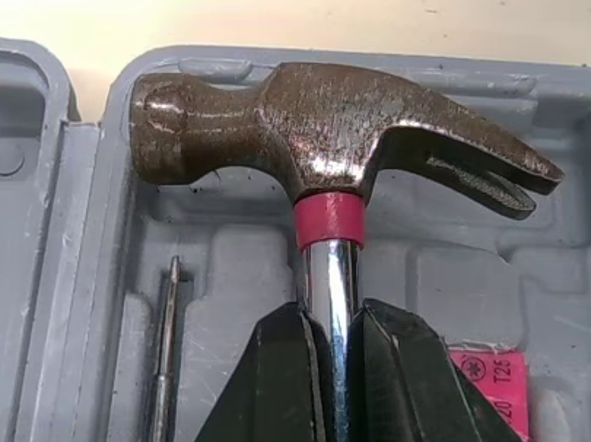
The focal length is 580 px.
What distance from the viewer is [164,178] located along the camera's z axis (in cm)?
10.9

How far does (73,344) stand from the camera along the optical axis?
0.344 ft

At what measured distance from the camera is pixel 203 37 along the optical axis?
0.510 ft

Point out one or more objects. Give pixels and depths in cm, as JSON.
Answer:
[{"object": "hammer", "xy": [342, 132], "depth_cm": 10.2}]

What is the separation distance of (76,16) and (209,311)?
0.093 meters

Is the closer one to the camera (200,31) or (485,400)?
(485,400)

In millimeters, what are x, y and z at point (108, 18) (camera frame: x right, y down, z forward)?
(-50, -54, 155)

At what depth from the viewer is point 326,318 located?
94 mm

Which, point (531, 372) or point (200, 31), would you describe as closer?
point (531, 372)

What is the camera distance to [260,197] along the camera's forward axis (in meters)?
0.125

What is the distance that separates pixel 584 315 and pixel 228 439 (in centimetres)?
8.8

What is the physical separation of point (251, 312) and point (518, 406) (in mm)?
54

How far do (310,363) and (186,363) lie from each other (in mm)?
38

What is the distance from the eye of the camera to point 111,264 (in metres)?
0.112

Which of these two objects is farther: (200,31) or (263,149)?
(200,31)

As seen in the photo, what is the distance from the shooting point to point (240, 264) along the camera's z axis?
11.6cm

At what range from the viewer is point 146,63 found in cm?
12.6

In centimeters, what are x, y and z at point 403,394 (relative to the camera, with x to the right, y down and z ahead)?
(1.3, 2.1, 6.9)
